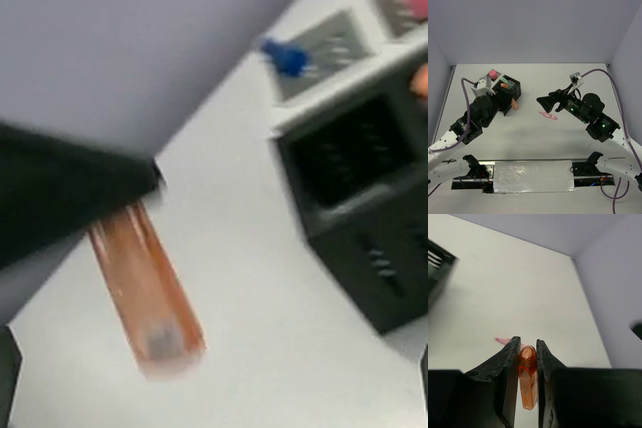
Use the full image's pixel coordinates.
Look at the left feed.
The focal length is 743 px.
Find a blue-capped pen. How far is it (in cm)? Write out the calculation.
Pixel: (285, 57)
Edge pixels: (263, 54), (307, 66)
Apparent size = √((307 - 263)² + (66 - 54)²) = 46 px
Real size ≈ 3.6 cm
Distance = focal length × real size / apparent size = 743 × 3.6 / 46 = 58.1 cm
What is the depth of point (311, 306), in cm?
59.5
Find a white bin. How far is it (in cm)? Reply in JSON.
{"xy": [327, 42], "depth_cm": 59.2}
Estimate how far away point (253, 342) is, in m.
0.60
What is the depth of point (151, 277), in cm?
27.4
